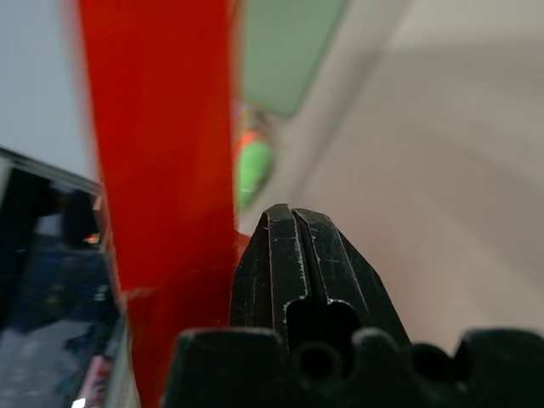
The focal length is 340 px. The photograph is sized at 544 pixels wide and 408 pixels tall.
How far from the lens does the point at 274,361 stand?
0.182ft

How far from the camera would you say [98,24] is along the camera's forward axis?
92 mm

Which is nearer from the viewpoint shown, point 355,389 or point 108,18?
point 355,389

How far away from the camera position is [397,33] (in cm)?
26.9

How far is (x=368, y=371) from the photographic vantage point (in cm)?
5.5

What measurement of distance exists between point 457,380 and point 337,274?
2.6cm

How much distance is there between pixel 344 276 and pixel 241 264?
0.069ft

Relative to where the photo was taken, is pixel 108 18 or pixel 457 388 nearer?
pixel 457 388

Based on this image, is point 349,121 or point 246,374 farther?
point 349,121

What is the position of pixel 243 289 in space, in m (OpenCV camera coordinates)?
(-0.005, 0.017, 0.065)

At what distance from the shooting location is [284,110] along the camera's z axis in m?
0.42

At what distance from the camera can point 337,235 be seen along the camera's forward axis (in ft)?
0.24

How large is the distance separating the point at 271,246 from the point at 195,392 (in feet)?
0.10

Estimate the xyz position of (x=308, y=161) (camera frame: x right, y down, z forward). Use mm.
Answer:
(41, -42, 337)

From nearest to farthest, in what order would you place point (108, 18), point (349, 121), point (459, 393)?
point (459, 393) → point (108, 18) → point (349, 121)

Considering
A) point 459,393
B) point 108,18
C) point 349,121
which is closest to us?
point 459,393

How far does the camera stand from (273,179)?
1.333 ft

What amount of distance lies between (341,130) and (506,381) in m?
0.27

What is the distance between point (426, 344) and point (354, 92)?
274mm

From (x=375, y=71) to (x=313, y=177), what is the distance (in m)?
0.10

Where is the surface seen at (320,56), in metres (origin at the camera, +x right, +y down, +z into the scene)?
(0.064, -0.179, 0.406)

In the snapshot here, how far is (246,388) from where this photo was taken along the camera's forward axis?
51 millimetres

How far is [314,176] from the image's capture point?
0.31 meters
